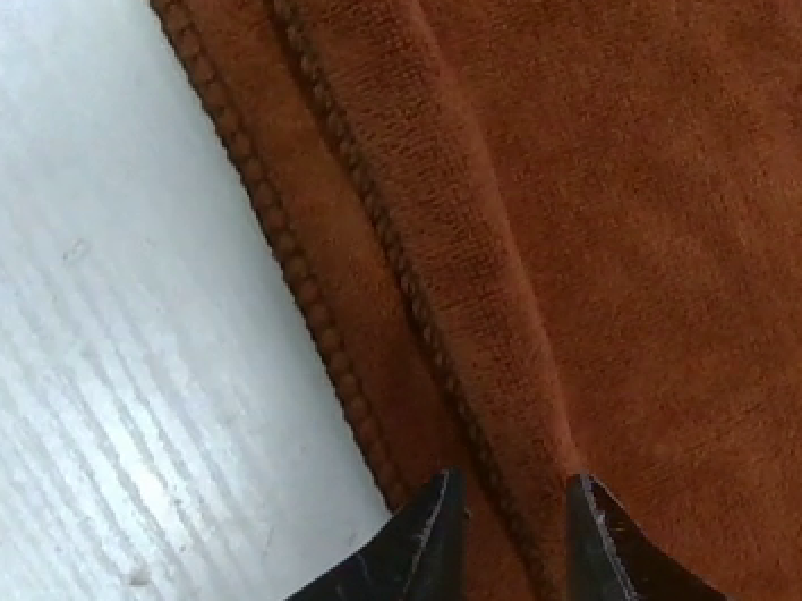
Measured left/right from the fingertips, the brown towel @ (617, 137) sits 0.8 inches to the right.
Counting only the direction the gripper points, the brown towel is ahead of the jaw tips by 2.5 inches.
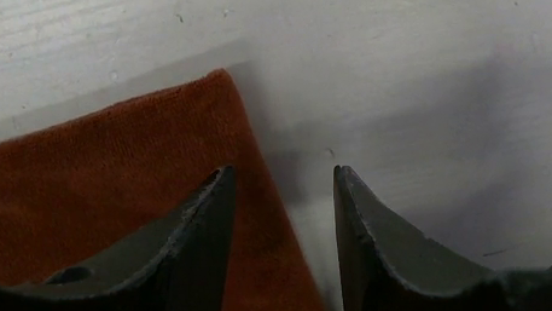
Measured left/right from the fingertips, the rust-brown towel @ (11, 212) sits 4.0 inches to the left.
